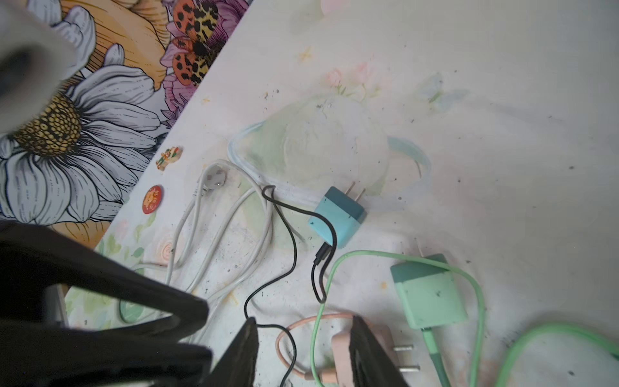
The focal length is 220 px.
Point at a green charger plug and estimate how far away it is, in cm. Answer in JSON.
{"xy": [426, 289], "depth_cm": 16.3}
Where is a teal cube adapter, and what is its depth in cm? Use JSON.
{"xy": [338, 207], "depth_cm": 20.7}
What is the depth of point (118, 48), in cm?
36.2
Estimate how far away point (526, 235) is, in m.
0.166
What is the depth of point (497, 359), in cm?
15.6
